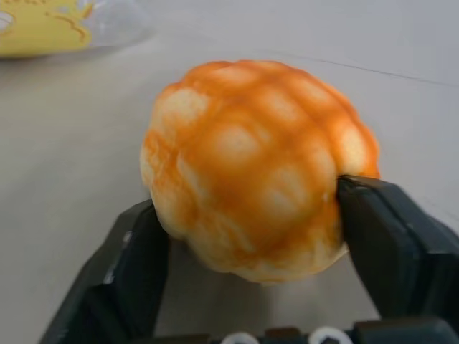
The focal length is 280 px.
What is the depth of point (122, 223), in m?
0.08
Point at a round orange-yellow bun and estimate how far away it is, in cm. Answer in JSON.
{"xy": [251, 141], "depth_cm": 7.3}
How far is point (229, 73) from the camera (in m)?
0.09
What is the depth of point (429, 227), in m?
0.06
